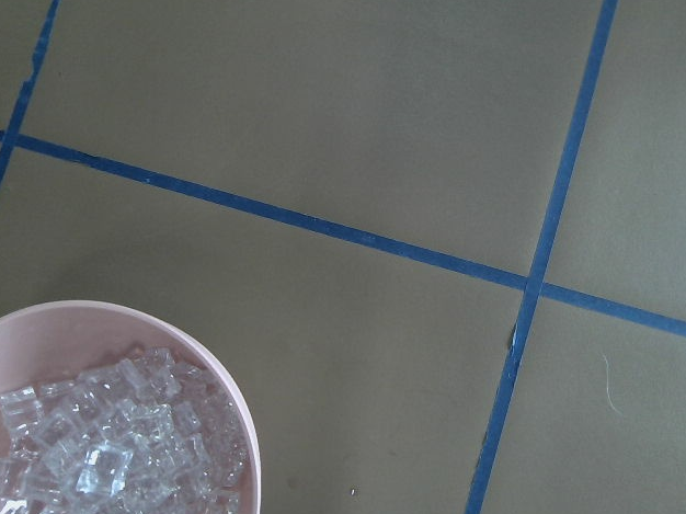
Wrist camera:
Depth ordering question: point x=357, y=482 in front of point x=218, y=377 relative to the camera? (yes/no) No.
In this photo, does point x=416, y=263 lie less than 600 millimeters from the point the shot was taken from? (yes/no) Yes.
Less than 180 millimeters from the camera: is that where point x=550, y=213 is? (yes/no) No.
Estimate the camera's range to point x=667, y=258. Around 355 millimeters.
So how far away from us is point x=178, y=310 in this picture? Around 369 millimeters.
